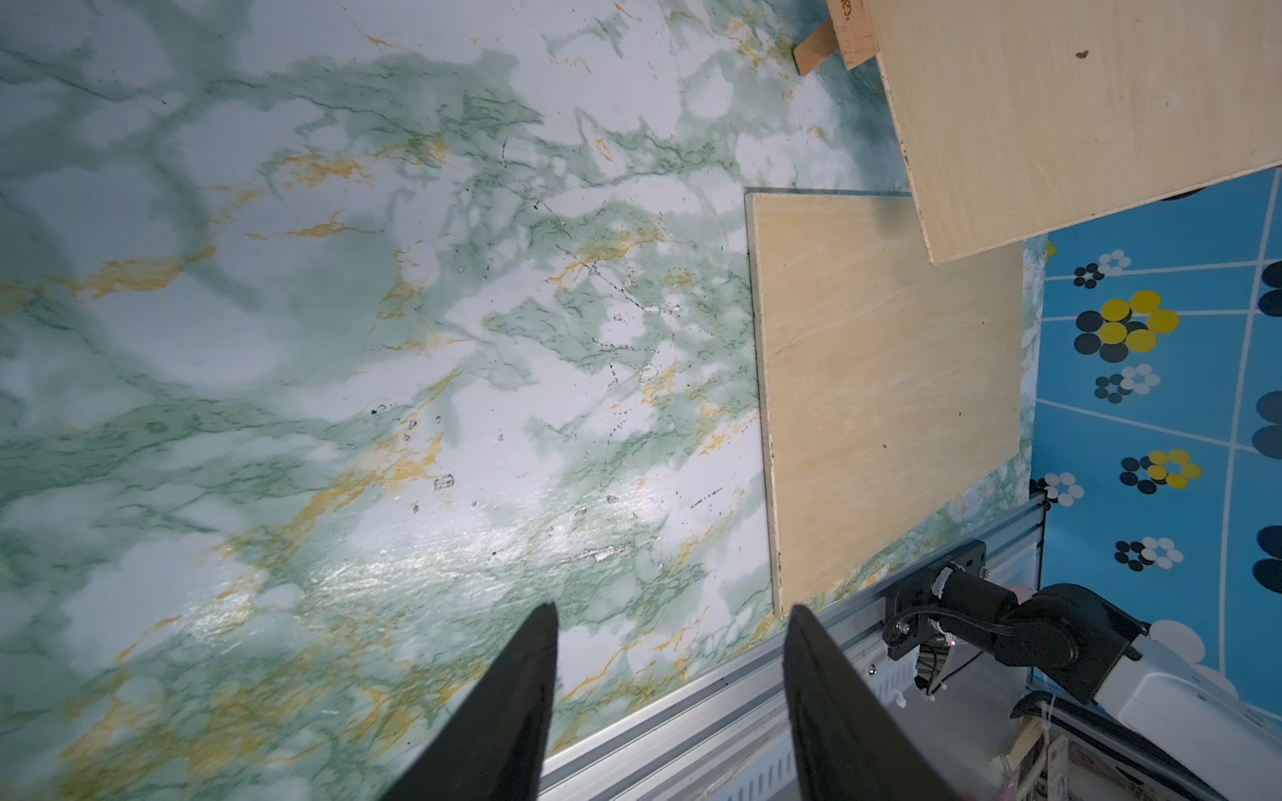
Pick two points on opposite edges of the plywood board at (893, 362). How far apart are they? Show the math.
Physical size ≈ 30.1 cm
Edge pixels: (882, 197), (905, 532)
Apparent size = √((905 - 882)² + (532 - 197)²) = 336 px
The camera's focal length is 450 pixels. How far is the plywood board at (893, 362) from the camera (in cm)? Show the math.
Depth = focal length · physical size / apparent size = 450 · 30.1 / 336 = 40.3 cm
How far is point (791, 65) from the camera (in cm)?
31.9
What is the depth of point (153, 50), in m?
0.153
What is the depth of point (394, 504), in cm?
20.4
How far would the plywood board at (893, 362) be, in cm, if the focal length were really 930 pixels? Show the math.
Depth = focal length · physical size / apparent size = 930 · 30.1 / 336 = 83.3 cm
